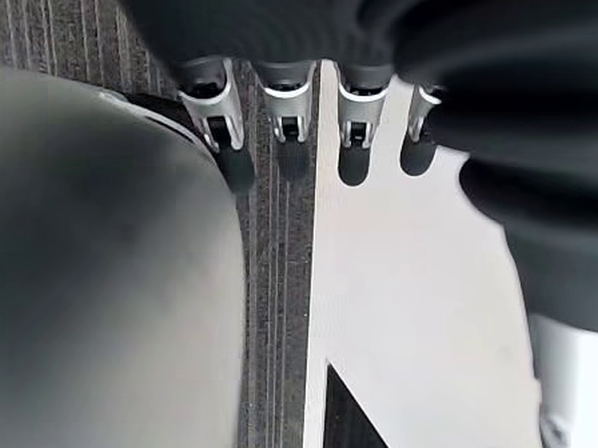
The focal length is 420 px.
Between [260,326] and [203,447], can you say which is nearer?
[203,447]

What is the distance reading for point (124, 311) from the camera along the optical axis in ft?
0.279

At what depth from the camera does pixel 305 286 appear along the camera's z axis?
0.719m

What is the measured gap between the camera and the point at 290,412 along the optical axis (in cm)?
76.2

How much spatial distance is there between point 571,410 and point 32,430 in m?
0.111

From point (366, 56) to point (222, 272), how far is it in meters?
0.065

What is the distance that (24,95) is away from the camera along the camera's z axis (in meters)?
0.102

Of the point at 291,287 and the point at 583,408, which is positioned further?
the point at 291,287

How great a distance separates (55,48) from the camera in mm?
586

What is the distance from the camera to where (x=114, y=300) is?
84mm

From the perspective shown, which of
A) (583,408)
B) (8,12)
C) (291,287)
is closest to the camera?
(583,408)

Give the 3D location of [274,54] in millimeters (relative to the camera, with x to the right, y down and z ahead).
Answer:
(-4, -32, 83)

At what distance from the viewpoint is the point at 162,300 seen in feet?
0.304

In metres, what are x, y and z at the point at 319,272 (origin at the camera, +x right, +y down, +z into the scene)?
(0.035, 0.079, 0.676)

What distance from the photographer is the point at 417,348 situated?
37.3cm

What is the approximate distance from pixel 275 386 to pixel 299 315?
0.456 ft

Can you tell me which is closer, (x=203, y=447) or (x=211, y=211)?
(x=203, y=447)

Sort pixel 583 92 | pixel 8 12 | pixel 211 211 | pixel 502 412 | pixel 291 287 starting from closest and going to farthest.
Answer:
pixel 583 92 → pixel 211 211 → pixel 502 412 → pixel 8 12 → pixel 291 287

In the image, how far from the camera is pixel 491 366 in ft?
0.894

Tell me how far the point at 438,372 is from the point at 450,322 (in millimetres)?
51

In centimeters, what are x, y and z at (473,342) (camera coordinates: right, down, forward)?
(13.0, 8.8, 29.4)

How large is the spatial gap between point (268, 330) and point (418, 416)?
1.274 feet

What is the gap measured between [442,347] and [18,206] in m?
0.319
